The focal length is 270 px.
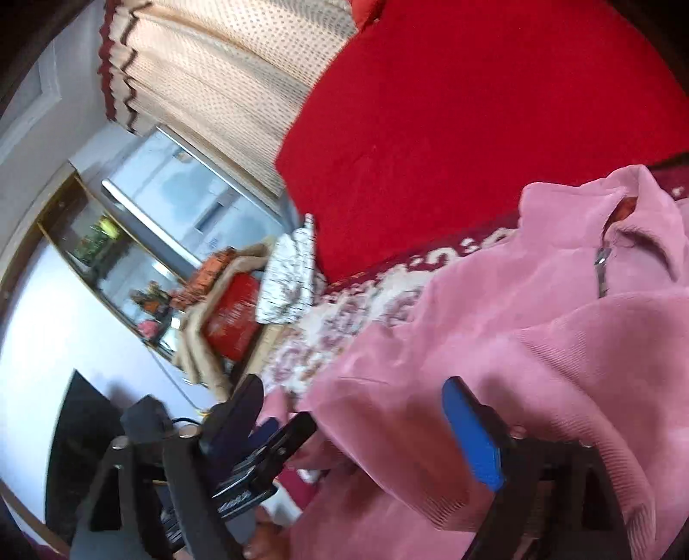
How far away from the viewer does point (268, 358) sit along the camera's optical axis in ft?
2.774

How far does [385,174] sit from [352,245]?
22.2 centimetres

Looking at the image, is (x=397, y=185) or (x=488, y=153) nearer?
(x=488, y=153)

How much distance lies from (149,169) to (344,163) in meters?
1.208

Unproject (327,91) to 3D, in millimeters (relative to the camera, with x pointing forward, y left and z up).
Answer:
(523, 55, 551)

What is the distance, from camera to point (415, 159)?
428 millimetres

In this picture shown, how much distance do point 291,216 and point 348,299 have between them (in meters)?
0.751

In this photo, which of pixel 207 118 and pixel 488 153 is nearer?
pixel 488 153

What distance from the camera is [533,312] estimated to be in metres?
0.177

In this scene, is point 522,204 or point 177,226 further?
point 177,226

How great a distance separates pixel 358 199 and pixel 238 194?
94.8cm

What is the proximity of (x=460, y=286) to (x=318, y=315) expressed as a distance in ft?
1.480

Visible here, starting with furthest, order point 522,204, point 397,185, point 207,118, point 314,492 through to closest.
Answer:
point 207,118 → point 397,185 → point 314,492 → point 522,204

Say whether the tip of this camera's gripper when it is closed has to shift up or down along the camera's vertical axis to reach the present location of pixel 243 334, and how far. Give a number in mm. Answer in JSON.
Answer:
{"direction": "down", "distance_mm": 75}

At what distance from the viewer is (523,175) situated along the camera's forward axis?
0.930 ft

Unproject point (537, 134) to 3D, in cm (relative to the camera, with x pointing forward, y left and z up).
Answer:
(23.5, -25.8, 23.2)

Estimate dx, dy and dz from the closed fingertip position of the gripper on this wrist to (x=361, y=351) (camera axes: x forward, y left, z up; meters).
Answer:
(0.194, -0.014, -0.023)

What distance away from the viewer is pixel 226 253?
34.84 inches

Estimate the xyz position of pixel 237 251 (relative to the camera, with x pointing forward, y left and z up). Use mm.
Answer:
(931, 423, 196)

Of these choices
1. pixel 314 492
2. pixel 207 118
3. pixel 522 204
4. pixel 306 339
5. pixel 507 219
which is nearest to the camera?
pixel 522 204

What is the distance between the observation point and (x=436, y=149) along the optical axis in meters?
0.385

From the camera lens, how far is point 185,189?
1.102 meters

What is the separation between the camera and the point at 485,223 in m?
0.325

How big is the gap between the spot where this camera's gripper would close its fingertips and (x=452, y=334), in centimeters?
15.6

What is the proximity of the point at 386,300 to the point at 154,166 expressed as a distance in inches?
58.00

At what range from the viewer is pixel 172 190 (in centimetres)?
106.8

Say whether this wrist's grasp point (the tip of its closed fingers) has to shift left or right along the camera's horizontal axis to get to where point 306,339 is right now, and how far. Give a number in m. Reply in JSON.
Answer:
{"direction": "left", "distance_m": 0.103}
